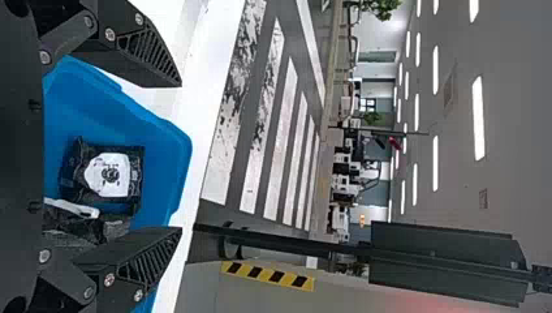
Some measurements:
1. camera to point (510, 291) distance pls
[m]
Roughly 1.349 meters.
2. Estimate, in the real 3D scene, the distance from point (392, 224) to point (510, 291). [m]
Somewhere around 0.593 meters.
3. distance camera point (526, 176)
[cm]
Around 288.2 centimeters.
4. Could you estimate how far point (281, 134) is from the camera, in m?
Point (281, 134) sits about 3.861 meters away.
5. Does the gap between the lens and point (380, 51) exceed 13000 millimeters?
no
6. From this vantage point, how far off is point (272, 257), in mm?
It's about 3810 millimeters away.
